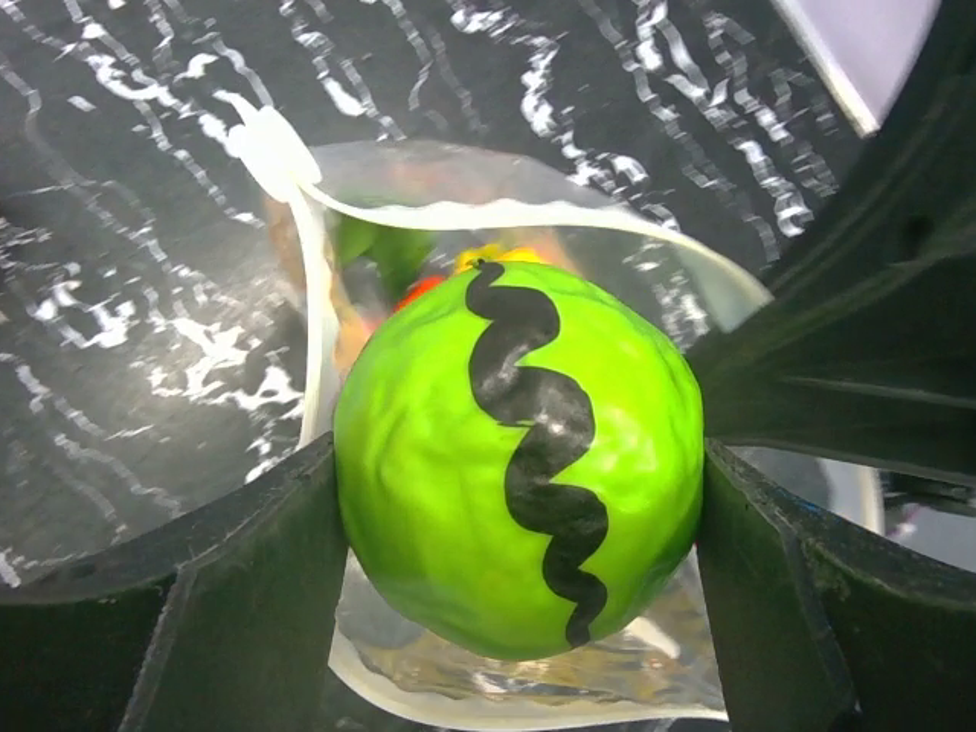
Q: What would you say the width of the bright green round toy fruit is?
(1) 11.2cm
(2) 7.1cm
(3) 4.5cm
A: (2) 7.1cm
